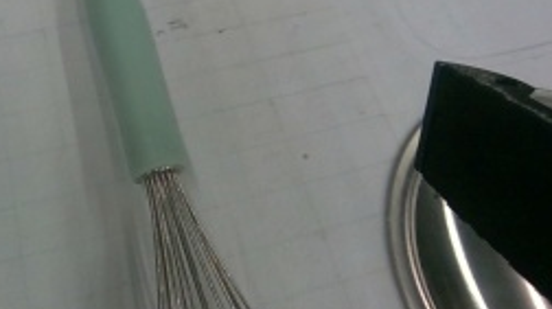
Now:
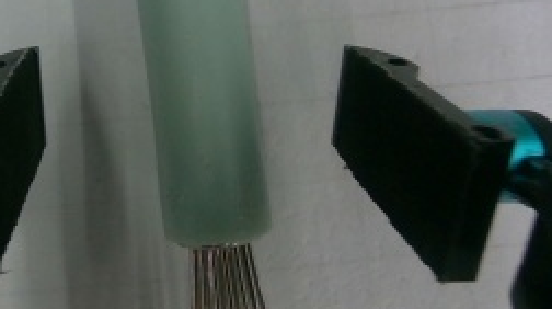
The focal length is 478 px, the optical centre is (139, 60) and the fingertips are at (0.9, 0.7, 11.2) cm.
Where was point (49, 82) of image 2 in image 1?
[55, 123]
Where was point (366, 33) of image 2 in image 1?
[227, 76]
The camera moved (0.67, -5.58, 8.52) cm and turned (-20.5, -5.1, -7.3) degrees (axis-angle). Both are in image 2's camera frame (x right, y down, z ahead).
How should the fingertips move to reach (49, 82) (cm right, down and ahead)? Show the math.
Match in image 1: (55, 123)
Lens distortion: small
Without the rotation = (55, 123) rotated by (20.5, 5.1, 7.3) degrees = (101, -58)
Disparity in y = -58 - 82 = -140 px
Pixels from centre = -58 - 60 = -118 px
Depth = (focal length * move down - pixels from centre * move ahead) / disparity = (478 * (-5.58) - (-118) * 8.52) / (-140) = (-2667.24 - (-1005.36)) / (-140) = -1661.88 / (-140) = 11.9 cm
Right of the camera = (x - centre x) * depth / focal length = (49 - 139) * 11.9 / 478 = -2.2 cm
Down from the camera = (y - centre y) * depth / focal length = (82 - 60) * 11.9 / 478 = 0.5 cm
From the fingertips = (right, down, depth) - fingertips = (-2.2, 0.5, 11.9) - (0.9, 0.7, 11.2) = (-3.1, -0.2, 0.7) cm
Would closing now pinch that exact spot? maybe
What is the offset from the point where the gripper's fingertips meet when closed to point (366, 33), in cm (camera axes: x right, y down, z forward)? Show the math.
Match in image 1: (227, 76)
Lens distortion: small
Without the rotation = (227, 76) rotated by (20.5, 5.1, 7.3) degrees = (286, -87)
Disparity in y = -87 - 33 = -120 px
Pixels from centre = -87 - 60 = -147 px
Depth = (focal length * move down - pixels from centre * move ahead) / disparity = (478 * (-5.58) - (-147) * 8.52) / (-120) = (-2667.24 - (-1252.44)) / (-120) = -1414.8 / (-120) = 11.8 cm
Right of the camera = (x - centre x) * depth / focal length = (366 - 139) * 11.8 / 478 = 5.6 cm
Down from the camera = (y - centre y) * depth / focal length = (33 - 60) * 11.8 / 478 = -0.7 cm
From the fingertips = (right, down, depth) - fingertips = (5.6, -0.7, 11.8) - (0.9, 0.7, 11.2) = (4.7, -1.4, 0.6) cm
Would closing now pinch that exact spot? maybe
